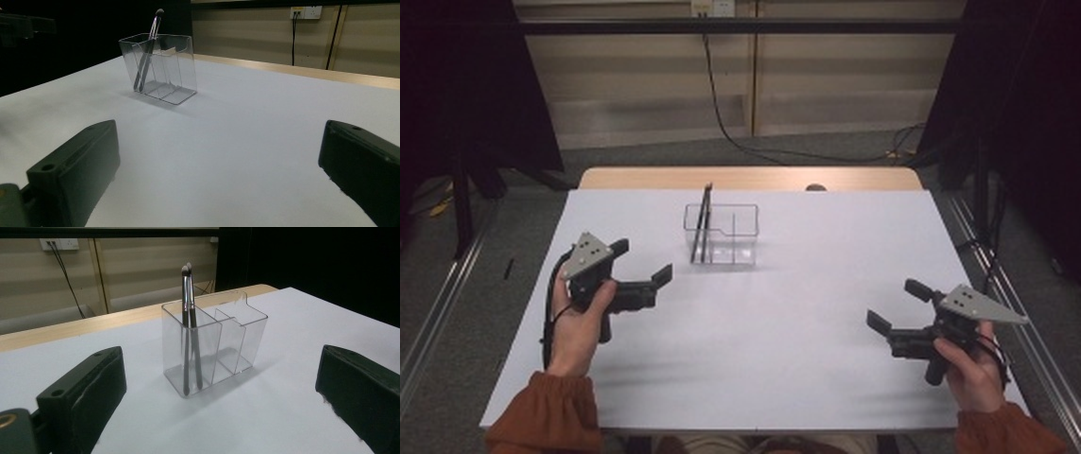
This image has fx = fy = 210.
For the surface at <263, 359> versus the organizer near <231, 345>, the deeper object is the surface at <263, 359>.
The brushes near <189, 316> is at a depth of 25.1 cm.
Between the surface at <91, 424> and the surface at <210, 247>, the greater distance from the camera belongs to the surface at <210, 247>.
